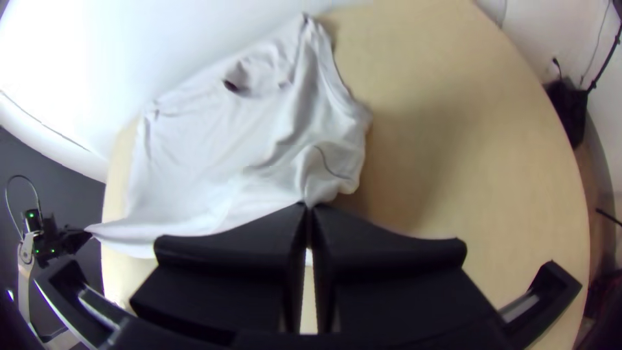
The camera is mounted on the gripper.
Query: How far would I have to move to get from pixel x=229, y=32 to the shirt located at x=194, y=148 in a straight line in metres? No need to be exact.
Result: ~0.28 m
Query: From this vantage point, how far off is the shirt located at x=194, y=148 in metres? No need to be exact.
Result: ~0.39 m
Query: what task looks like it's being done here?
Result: handling or folding fabric
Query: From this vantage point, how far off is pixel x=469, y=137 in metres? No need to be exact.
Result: ~0.21 m
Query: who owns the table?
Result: i can't tell who owns it from a photo.
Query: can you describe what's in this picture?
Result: a crumpled pale piece of fabric lies on a rounded light wood-coloured table, with a black gripper in the foreground and another device at the left by one corner of the fabric.
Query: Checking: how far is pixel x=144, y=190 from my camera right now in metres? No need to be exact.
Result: ~0.42 m
